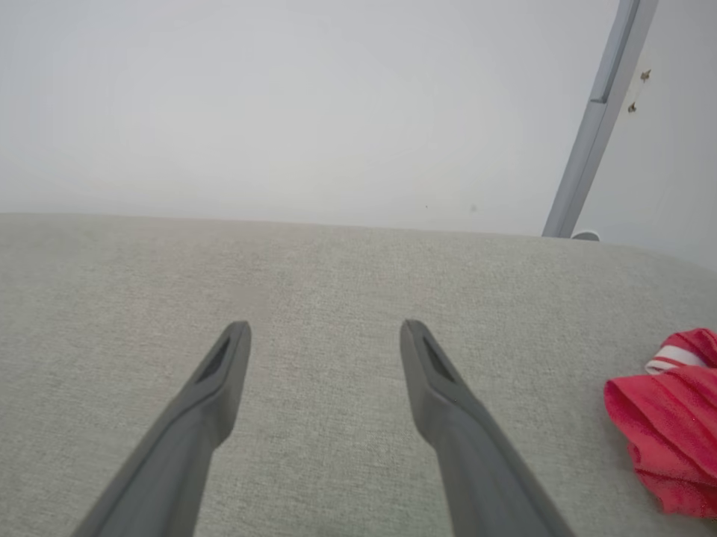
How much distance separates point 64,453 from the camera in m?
0.176

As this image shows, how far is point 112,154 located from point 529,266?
0.598 meters

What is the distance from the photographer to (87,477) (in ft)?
0.554

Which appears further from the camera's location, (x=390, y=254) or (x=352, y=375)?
(x=390, y=254)

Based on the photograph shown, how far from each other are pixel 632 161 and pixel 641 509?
48.8 centimetres

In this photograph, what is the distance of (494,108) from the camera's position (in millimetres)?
486

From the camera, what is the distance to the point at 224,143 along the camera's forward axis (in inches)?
20.61

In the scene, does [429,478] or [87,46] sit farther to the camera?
[87,46]

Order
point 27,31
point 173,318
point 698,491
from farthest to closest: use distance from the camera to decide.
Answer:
point 27,31 → point 173,318 → point 698,491

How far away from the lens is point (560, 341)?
0.865 feet

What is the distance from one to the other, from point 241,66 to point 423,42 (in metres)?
0.230

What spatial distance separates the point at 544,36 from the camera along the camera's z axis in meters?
0.440

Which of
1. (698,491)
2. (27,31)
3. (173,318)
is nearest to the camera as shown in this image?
(698,491)

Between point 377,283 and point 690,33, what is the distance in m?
0.473

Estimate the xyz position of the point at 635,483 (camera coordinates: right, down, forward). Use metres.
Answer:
(0.134, 0.105, 0.189)

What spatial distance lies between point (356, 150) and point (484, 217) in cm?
21.5

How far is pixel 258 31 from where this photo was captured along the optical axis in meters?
0.441

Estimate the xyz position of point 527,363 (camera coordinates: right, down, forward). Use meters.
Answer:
(0.106, 0.060, 0.245)

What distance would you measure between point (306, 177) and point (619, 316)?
41.0 centimetres

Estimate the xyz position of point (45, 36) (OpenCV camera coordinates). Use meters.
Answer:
(-0.427, -0.319, 0.442)

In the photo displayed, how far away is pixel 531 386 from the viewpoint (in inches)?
9.09

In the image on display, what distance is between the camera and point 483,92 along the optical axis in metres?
0.475

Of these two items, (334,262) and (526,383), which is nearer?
(526,383)
